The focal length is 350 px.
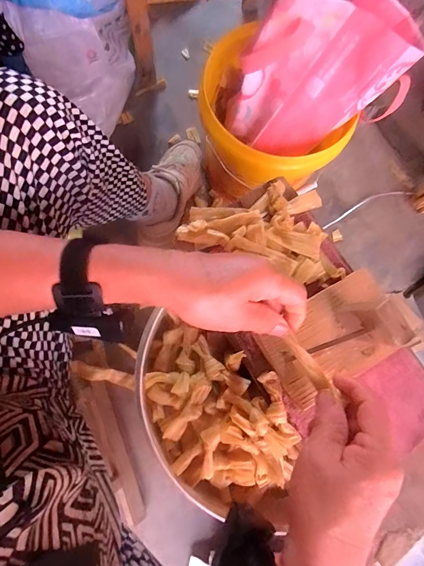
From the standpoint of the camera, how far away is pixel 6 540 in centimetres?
23.0

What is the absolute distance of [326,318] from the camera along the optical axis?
371mm

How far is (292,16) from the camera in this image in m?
0.421

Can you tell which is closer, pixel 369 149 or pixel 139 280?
pixel 139 280

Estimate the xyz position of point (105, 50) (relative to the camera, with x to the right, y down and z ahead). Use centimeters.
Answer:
(-20.6, -44.9, 64.2)

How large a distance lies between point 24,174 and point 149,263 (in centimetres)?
15.8

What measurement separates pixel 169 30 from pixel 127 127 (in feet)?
0.990

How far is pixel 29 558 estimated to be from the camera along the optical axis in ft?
0.816

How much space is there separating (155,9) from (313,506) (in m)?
1.038

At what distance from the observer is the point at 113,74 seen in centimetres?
70.6

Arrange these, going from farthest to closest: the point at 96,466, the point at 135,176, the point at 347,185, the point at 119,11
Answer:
the point at 347,185, the point at 119,11, the point at 135,176, the point at 96,466

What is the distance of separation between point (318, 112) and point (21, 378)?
20.66 inches

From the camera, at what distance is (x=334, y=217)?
0.773 meters

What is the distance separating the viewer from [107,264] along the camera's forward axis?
0.256 metres

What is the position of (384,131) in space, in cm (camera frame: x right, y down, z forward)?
(39.5, -34.9, 79.5)

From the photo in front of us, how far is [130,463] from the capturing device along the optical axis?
2.084 feet

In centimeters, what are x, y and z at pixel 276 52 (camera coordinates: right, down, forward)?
(8.8, -31.7, 46.6)

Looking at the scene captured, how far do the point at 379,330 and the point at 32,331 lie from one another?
1.113 feet

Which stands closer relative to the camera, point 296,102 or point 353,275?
point 353,275

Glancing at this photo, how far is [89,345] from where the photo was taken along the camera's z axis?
2.219 feet

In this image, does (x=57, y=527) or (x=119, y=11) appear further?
(x=119, y=11)

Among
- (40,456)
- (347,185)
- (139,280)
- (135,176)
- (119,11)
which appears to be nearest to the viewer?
(139,280)

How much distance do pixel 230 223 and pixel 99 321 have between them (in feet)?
0.588
